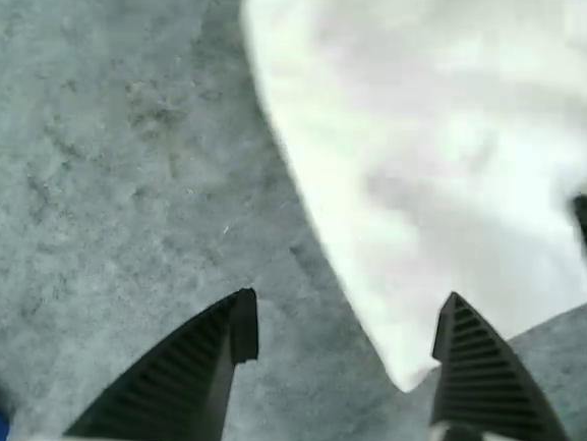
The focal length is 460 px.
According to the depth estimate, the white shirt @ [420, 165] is 7.3 in from the camera.
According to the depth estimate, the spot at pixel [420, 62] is 6.8 in from the camera.
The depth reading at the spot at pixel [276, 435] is 9.1 in.
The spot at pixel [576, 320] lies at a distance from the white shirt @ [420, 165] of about 4.2 in.
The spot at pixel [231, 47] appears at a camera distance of 6.7 in.
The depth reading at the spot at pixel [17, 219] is 7.5 in.
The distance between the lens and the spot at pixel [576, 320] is 8.4 in.
